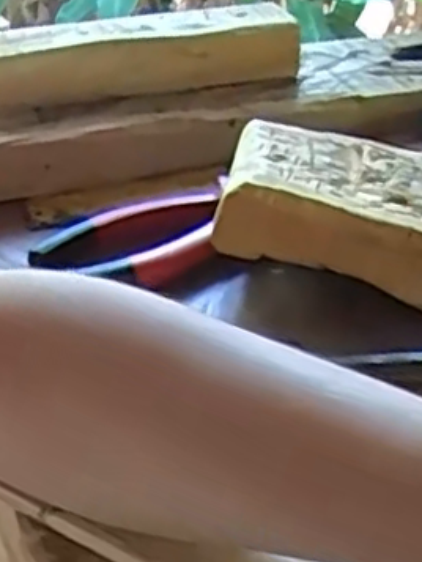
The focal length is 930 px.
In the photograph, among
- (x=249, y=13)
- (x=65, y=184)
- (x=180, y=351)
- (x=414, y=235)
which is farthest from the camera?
(x=249, y=13)

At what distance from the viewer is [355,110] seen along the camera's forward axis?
61.3cm

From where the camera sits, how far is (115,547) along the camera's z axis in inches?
13.67

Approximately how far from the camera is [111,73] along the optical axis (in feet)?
1.973

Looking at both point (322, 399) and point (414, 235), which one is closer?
point (322, 399)

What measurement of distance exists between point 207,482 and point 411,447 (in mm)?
64

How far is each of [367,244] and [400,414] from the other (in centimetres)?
19.2

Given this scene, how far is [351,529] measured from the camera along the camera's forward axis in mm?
278

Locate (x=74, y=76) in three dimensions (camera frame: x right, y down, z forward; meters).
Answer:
(-0.089, -0.135, 0.602)

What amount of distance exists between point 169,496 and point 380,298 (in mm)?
212

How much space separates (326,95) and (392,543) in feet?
1.320

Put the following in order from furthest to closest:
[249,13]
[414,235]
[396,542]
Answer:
[249,13], [414,235], [396,542]

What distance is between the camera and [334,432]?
281 millimetres

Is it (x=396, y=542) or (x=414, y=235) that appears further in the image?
(x=414, y=235)

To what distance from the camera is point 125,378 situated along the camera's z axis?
0.305 metres

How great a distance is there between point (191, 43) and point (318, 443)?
380 millimetres

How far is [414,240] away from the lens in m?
0.459

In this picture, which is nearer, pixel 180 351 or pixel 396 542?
pixel 396 542

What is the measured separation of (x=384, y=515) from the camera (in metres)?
0.270

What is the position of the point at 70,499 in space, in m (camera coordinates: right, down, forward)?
(-0.050, 0.076, 0.333)

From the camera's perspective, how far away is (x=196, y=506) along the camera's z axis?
30.4 cm

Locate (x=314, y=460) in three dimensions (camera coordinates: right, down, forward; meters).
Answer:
(0.029, 0.051, 0.281)

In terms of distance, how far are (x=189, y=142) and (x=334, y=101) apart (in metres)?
0.102
